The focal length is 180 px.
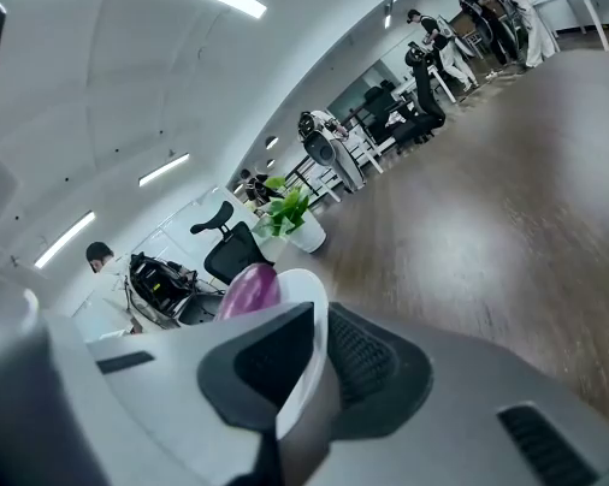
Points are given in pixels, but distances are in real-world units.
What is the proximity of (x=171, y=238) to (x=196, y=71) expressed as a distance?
11.942ft

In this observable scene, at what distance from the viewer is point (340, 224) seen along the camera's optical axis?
51.1cm

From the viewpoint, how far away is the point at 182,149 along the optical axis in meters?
4.018

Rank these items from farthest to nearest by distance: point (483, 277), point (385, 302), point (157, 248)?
point (157, 248)
point (385, 302)
point (483, 277)

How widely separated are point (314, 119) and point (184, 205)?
407.5cm

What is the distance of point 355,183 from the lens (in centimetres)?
233.5

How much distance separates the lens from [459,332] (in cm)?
12.6

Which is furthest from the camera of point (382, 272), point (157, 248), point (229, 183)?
point (229, 183)

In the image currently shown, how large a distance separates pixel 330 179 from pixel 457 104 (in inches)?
110.61

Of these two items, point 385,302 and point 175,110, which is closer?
point 385,302

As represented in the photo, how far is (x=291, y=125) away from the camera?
466.8 cm

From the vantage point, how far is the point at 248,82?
2.897 m

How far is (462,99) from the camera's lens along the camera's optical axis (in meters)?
1.737

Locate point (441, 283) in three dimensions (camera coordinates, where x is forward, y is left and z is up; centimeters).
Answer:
(17.4, -15.2, -5.0)

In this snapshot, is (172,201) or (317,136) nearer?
(317,136)

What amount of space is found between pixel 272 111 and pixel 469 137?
165.18 inches

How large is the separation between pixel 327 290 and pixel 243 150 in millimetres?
4899

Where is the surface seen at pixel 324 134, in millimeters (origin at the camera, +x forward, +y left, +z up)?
(1917, -220, 1293)

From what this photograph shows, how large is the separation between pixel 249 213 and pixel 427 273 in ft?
17.914

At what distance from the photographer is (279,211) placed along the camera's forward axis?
44.8 cm

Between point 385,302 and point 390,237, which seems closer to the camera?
point 385,302

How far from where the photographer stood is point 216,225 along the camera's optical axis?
47.32 inches

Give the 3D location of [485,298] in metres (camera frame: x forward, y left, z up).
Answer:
(0.122, -0.165, -0.059)
